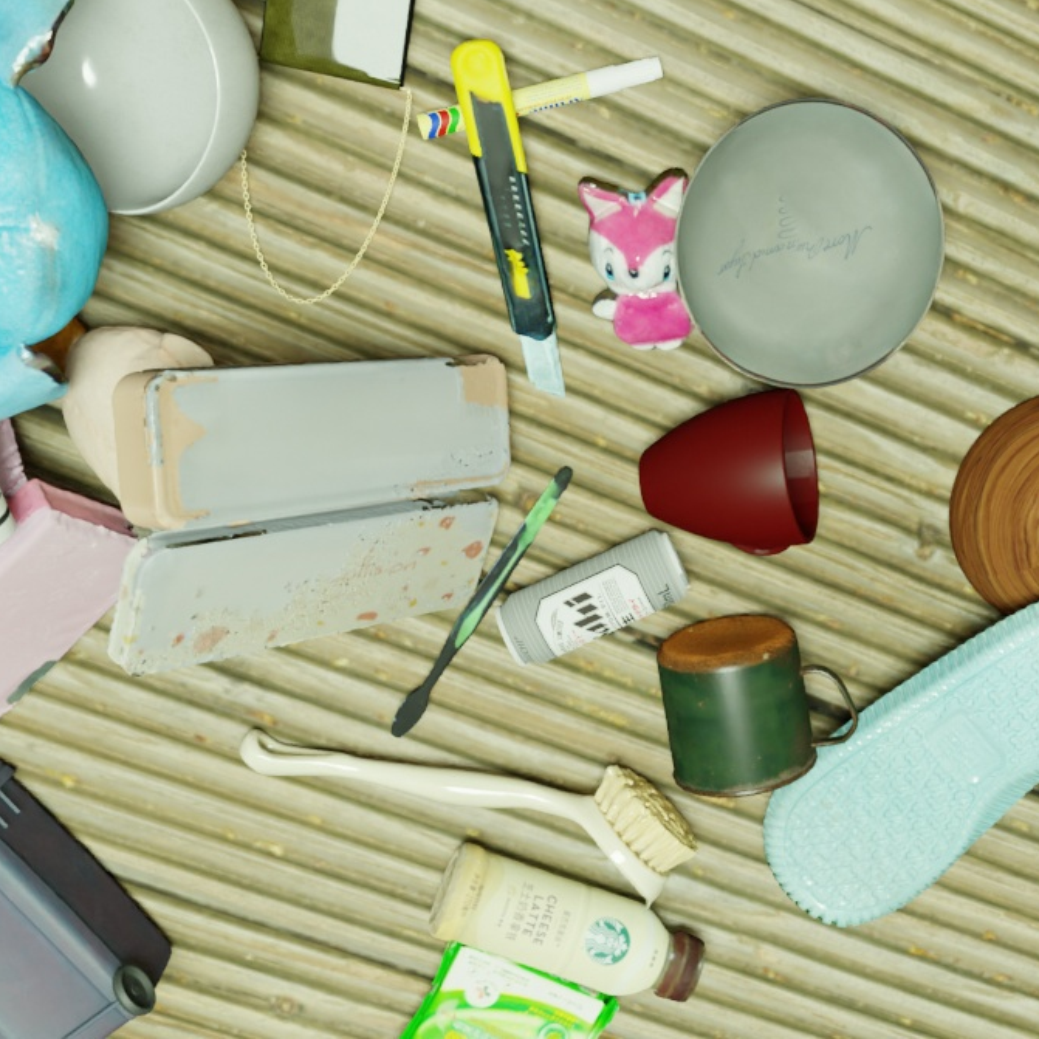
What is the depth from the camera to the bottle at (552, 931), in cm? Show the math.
Edges: (440, 885), (698, 974)
True size across the line of sight: about 16.3 cm
Size in the image = sqrt((698 - 440)^2 + (974 - 885)^2) = 273 px
Focal length: about 1420 px
Depth = focal length * true size / size in the image = 1420 * 16.3 / 273 = 84.8 cm
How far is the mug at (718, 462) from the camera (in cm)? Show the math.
Edges: (638, 472), (817, 472)
True size across the line of sight: about 10.1 cm
Size in the image = 817 - 638 = 179 px
Depth = focal length * true size / size in the image = 1420 * 10.1 / 179 = 80.1 cm
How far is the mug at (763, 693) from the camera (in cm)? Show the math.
Edges: (663, 708), (856, 708)
True size across the line of sight: about 11.0 cm
Size in the image = 856 - 663 = 193 px
Depth = focal length * true size / size in the image = 1420 * 11.0 / 193 = 80.9 cm
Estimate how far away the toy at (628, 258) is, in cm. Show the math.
Edges: (660, 173), (678, 347)
True size across the line of sight: about 9.5 cm
Size in the image = sqrt((678 - 660)^2 + (347 - 173)^2) = 175 px
Depth = focal length * true size / size in the image = 1420 * 9.5 / 175 = 77.1 cm
